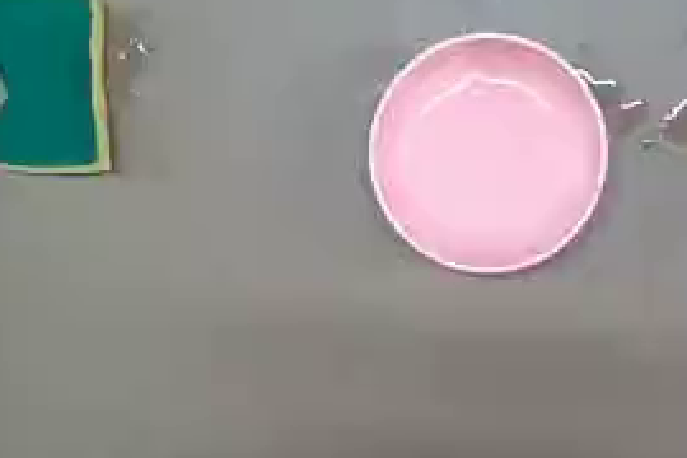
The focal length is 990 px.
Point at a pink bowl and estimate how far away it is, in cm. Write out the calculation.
Position in the image: (487, 128)
Edge pixels: (488, 34), (488, 273)
Span in the image = 273 − 34 = 239 px
True span ≈ 13.7 cm
Depth = focal length × true span / span in the image = 990 × 13.7 / 239 = 56.7 cm
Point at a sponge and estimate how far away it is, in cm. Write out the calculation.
Position in the image: (44, 39)
Edge pixels: (4, 86), (106, 81)
Span in the image = √((106 − 4)² + (86 − 81)²) = 102 px
True span ≈ 6.4 cm
Depth = focal length × true span / span in the image = 990 × 6.4 / 102 = 62.1 cm
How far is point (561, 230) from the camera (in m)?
0.583
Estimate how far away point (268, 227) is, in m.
0.620
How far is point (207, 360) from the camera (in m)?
0.636
